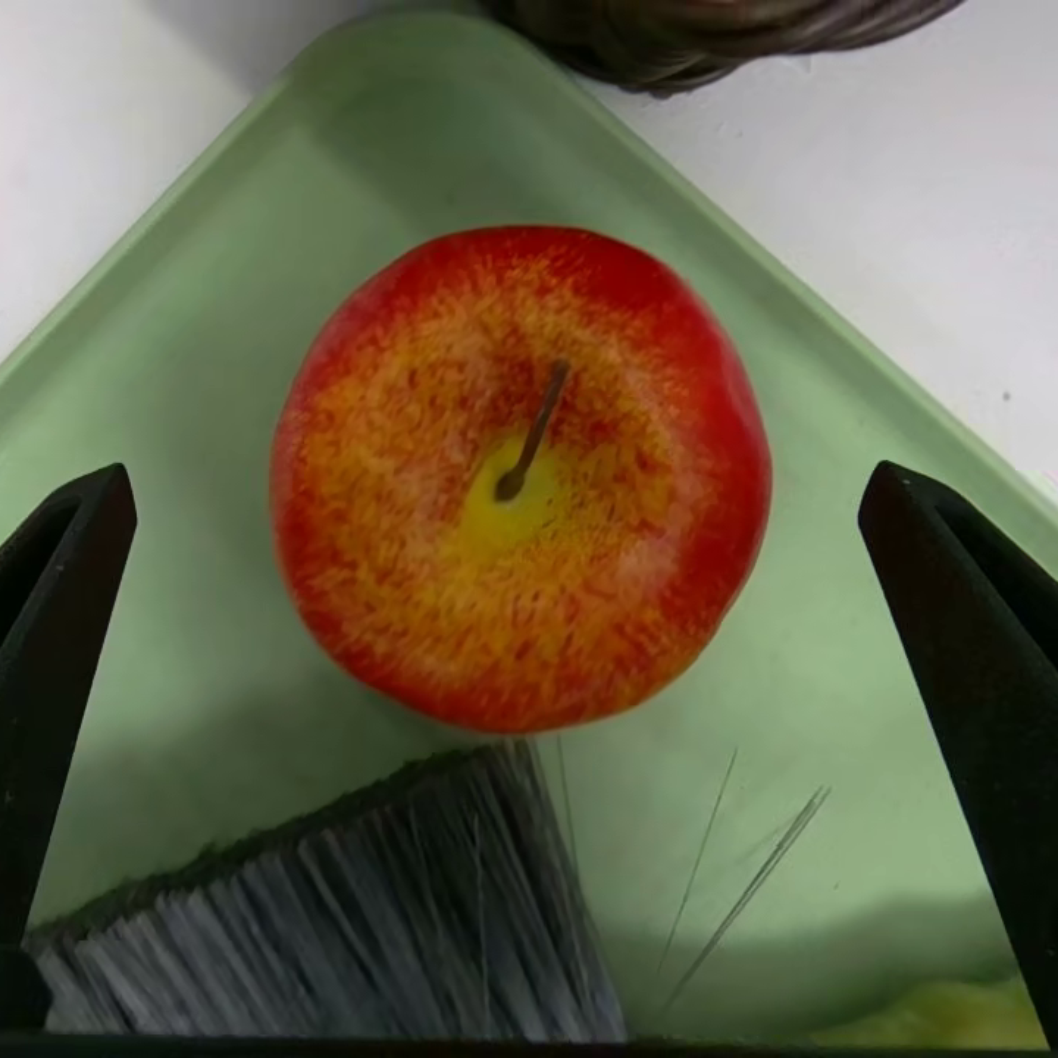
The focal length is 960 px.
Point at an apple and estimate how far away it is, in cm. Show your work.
Pixel: (525, 453)
Endpoints: (407, 705), (635, 248)
Span in the image = √((635 − 407)² + (705 − 248)²) = 511 px
True span ≈ 7.4 cm
Depth = focal length × true span / span in the image = 960 × 7.4 / 511 = 13.9 cm
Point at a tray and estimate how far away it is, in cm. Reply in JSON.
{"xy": [420, 134], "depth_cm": 20.3}
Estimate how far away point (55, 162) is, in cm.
20.5
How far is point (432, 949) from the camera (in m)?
0.155
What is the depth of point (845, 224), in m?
0.204
